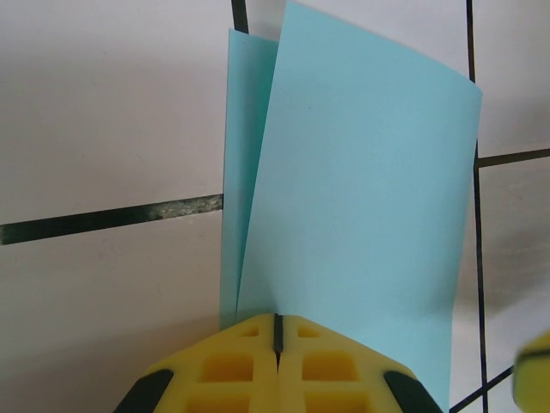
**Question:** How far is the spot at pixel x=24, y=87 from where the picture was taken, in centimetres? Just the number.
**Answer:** 6.6

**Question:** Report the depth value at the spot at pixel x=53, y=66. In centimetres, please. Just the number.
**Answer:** 6.8

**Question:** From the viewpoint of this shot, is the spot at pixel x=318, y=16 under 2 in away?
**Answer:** No

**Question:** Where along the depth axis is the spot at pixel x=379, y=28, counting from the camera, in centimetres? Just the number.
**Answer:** 11.0

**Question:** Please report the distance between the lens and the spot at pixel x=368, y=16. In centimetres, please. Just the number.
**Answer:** 10.7

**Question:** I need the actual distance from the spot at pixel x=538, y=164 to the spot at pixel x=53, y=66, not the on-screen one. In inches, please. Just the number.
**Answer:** 7.8

